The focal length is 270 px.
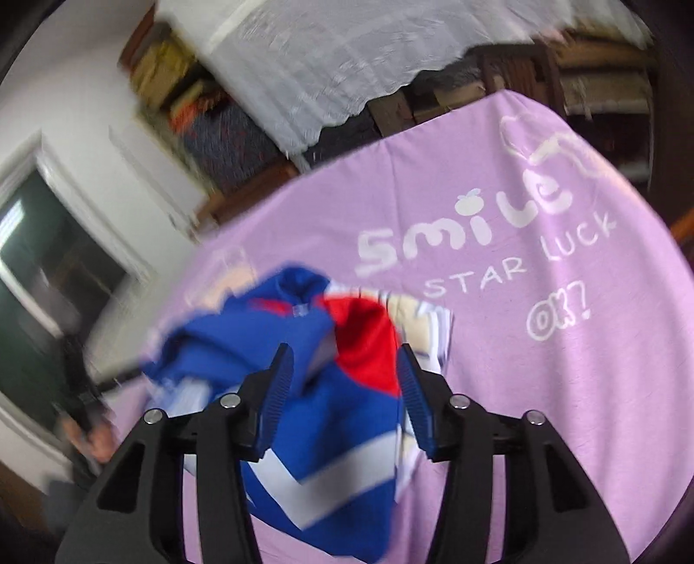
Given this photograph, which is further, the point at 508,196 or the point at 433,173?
the point at 433,173

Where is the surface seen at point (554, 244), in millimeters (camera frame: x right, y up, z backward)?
(165, 31, -159)

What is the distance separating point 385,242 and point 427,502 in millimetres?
236

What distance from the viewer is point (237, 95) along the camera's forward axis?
83.2 cm

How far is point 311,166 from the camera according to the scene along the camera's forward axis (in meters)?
1.200

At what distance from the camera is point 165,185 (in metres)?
1.168

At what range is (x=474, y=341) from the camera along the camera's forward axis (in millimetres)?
160

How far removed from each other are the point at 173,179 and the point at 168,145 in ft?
0.788

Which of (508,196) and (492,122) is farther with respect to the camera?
(492,122)

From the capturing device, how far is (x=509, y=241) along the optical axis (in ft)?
0.620

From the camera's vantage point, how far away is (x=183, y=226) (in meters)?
1.302

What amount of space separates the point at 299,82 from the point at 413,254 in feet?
3.037

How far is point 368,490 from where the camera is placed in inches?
4.48

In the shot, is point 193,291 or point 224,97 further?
point 224,97

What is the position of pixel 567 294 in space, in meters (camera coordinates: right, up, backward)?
(0.152, -0.007, -0.134)

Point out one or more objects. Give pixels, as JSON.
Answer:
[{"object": "sheet", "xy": [564, 412]}]

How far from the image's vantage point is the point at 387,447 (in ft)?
0.416

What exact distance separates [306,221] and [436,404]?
37.6 cm
